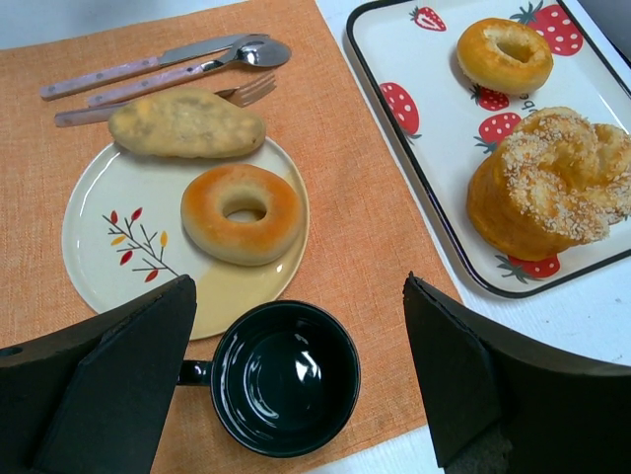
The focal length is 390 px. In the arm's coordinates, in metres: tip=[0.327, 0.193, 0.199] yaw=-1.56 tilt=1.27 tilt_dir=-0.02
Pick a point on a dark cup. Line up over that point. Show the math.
Dark cup: pixel (281, 375)
Going straight down, the gripper lands at: (289, 341)
Error right in the image ≈ -0.005 m
Error up in the image ≈ -0.025 m
Image right, in the arm's axes = (cos(yaw), sin(yaw)) = (cos(-1.56), sin(-1.56)) = (0.011, -1.000)
Image up, in the arm's axes = (-sin(yaw), cos(yaw)) = (1.000, 0.011)
Move = error right × image right + error up × image up = -0.005 × (0.011, -1.000) + (-0.025) × (1.000, 0.011) = (-0.025, 0.005) m
Target = tip + move = (0.327, 0.193) + (-0.025, 0.005) = (0.302, 0.198) m
Distance to move = √((-0.025)² + 0.005²) = 0.025 m
Lined up before moving (within 0.02 m)? 0.025 ≥ 0.02, so no
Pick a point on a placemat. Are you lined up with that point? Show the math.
Placemat: pixel (369, 237)
Going straight down, the gripper lands at: (289, 341)
Error right in the image ≈ 0.067 m
Error up in the image ≈ 0.090 m
Image right, in the arm's axes = (cos(yaw), sin(yaw)) = (cos(-1.56), sin(-1.56)) = (0.011, -1.000)
Image up, in the arm's axes = (-sin(yaw), cos(yaw)) = (1.000, 0.011)
Move = error right × image right + error up × image up = 0.067 × (0.011, -1.000) + 0.090 × (1.000, 0.011) = (0.091, -0.066) m
Target = tip + move = (0.327, 0.193) + (0.091, -0.066) = (0.418, 0.127) m
Distance to move = √(0.091² + (-0.066)²) = 0.112 m
Lined up (within 0.02 m)? 0.112 ≥ 0.02, so no
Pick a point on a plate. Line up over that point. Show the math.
Plate: pixel (125, 242)
Going straight down, the gripper lands at: (289, 341)
Error right in the image ≈ -0.141 m
Error up in the image ≈ 0.081 m
Image right, in the arm's axes = (cos(yaw), sin(yaw)) = (cos(-1.56), sin(-1.56)) = (0.011, -1.000)
Image up, in the arm's axes = (-sin(yaw), cos(yaw)) = (1.000, 0.011)
Move = error right × image right + error up × image up = -0.141 × (0.011, -1.000) + 0.081 × (1.000, 0.011) = (0.079, 0.142) m
Target = tip + move = (0.327, 0.193) + (0.079, 0.142) = (0.406, 0.335) m
Distance to move = √(0.079² + 0.142²) = 0.162 m
Lined up before moving (within 0.02 m)? 0.162 ≥ 0.02, so no
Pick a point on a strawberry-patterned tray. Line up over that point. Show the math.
Strawberry-patterned tray: pixel (448, 122)
Going straight down, the gripper lands at: (289, 341)
Error right in the image ≈ 0.158 m
Error up in the image ≈ 0.224 m
Image right, in the arm's axes = (cos(yaw), sin(yaw)) = (cos(-1.56), sin(-1.56)) = (0.011, -1.000)
Image up, in the arm's axes = (-sin(yaw), cos(yaw)) = (1.000, 0.011)
Move = error right × image right + error up × image up = 0.158 × (0.011, -1.000) + 0.224 × (1.000, 0.011) = (0.226, -0.156) m
Target = tip + move = (0.327, 0.193) + (0.226, -0.156) = (0.553, 0.037) m
Distance to move = √(0.226² + (-0.156)²) = 0.275 m
Lined up before moving (within 0.02 m)? 0.275 ≥ 0.02, so no
